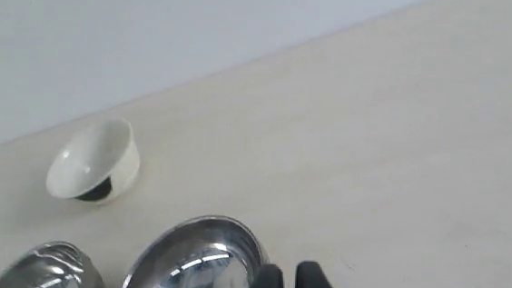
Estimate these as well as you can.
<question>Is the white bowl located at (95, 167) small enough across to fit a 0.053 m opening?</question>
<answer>No</answer>
